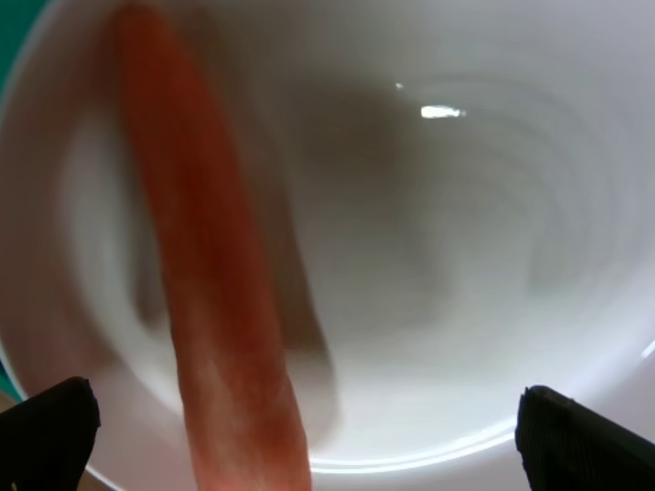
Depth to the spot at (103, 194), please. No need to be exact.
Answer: 91 millimetres
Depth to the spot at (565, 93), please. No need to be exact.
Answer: 97 millimetres
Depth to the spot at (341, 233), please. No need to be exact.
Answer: 107 millimetres
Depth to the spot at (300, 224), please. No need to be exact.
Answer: 104 millimetres
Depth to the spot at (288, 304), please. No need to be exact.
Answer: 115 millimetres
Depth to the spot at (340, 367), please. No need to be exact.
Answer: 129 millimetres
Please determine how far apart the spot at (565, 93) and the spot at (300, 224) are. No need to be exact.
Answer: 64 millimetres
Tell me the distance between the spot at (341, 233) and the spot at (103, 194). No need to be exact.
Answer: 54 millimetres
